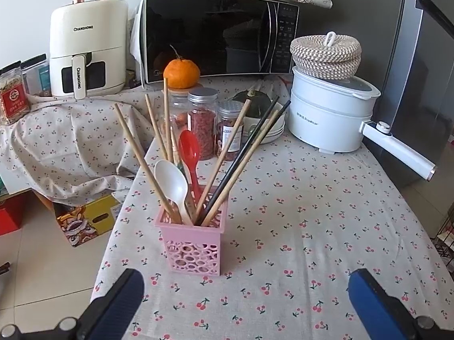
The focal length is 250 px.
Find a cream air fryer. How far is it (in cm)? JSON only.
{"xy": [88, 31], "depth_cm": 40.6}
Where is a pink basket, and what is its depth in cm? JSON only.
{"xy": [192, 249], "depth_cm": 28.1}
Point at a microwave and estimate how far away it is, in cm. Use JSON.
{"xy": [228, 31], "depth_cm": 54.5}
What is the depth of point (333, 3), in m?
0.601
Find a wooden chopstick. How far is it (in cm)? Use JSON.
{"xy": [175, 216], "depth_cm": 27.4}
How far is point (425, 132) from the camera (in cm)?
77.1
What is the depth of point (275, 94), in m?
0.785
